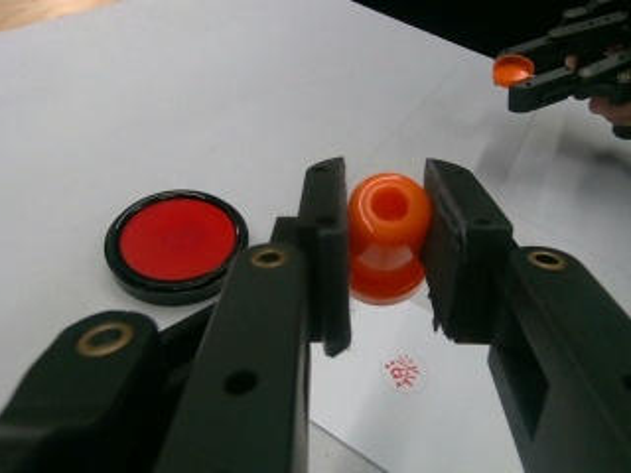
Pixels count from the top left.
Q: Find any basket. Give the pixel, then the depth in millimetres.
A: I'd need a view that shows the basket, and this one doesn't.
Q: What distance is the point at (x=16, y=371) from the camera at?
A: 180 mm.
Q: Locate any cap with one point.
A: (x=509, y=67)
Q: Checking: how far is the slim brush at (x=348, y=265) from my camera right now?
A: I can't spot any slim brush.
Q: Find the orange stamp. Give the pixel, then the depth in millimetres.
A: (x=387, y=237), 97 mm
